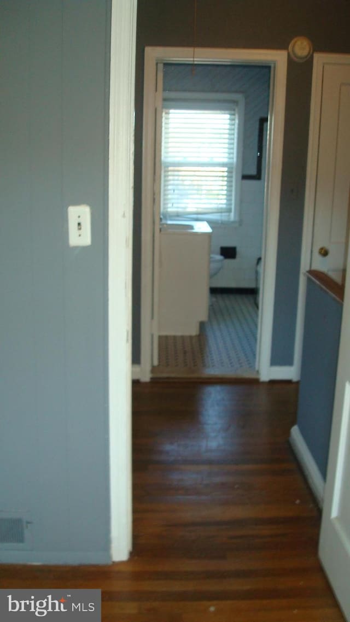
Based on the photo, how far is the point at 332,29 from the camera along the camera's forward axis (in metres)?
3.49

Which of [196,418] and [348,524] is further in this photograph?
[196,418]

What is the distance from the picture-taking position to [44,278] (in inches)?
75.8

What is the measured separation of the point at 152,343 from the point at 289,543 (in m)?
1.98

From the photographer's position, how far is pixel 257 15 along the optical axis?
3469 mm

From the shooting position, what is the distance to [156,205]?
3754 mm

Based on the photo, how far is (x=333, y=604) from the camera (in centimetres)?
200

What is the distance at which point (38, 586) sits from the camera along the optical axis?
2.03 m

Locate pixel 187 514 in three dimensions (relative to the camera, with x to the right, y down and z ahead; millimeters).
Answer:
(51, 846, 2482)

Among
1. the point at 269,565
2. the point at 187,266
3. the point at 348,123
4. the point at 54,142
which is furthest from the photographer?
the point at 187,266

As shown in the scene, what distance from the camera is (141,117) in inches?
141

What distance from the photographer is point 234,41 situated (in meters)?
3.50

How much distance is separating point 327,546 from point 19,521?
109 cm

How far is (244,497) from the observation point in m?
2.61

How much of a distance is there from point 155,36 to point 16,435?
253cm

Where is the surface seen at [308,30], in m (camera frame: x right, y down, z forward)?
(0.78, -1.64, 3.48)

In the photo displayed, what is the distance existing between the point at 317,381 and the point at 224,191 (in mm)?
3792

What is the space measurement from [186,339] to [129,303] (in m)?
2.76

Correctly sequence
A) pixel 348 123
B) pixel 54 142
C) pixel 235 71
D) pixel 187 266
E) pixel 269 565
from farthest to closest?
1. pixel 235 71
2. pixel 187 266
3. pixel 348 123
4. pixel 269 565
5. pixel 54 142

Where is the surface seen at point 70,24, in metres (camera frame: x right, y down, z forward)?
(-0.31, -0.84, 1.76)

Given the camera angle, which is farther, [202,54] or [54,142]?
[202,54]

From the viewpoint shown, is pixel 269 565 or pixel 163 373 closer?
pixel 269 565

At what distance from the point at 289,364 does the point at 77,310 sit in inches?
91.1
